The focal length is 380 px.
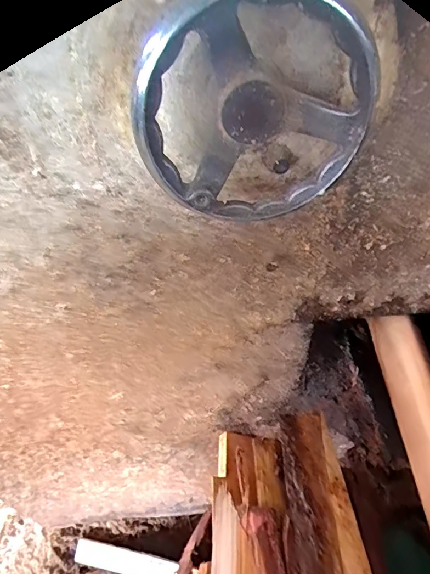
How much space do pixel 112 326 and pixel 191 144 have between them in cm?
26.1

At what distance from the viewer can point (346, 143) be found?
0.275 meters

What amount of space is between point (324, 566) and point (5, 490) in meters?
0.780

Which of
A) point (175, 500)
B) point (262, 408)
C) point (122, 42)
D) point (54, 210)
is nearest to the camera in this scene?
point (122, 42)

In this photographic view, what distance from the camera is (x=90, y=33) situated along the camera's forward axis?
0.256m

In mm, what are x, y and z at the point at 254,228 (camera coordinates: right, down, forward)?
(41, -60, 390)

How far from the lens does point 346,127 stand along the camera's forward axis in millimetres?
268

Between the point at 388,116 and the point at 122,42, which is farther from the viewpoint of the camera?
the point at 388,116

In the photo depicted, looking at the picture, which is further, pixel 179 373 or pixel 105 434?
pixel 105 434

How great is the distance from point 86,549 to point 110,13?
49.42 inches

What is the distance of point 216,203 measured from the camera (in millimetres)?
305

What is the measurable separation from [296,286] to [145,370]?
0.851 feet

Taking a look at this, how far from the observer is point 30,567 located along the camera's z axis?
3.548ft

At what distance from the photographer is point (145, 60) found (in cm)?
22.2

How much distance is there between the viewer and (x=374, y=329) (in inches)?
22.57

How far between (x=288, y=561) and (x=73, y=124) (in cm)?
43.3

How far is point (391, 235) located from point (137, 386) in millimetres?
418

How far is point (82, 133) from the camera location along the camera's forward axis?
31.4 centimetres

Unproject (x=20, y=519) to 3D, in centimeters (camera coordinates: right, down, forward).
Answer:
(-60.0, 71.8, 117.4)

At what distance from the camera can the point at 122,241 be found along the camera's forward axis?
0.396 metres

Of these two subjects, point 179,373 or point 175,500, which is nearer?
point 179,373

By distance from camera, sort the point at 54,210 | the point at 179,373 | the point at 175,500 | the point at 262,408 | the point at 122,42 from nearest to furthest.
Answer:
1. the point at 122,42
2. the point at 54,210
3. the point at 179,373
4. the point at 262,408
5. the point at 175,500

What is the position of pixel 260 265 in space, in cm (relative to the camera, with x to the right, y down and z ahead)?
(5.1, -2.4, 42.9)
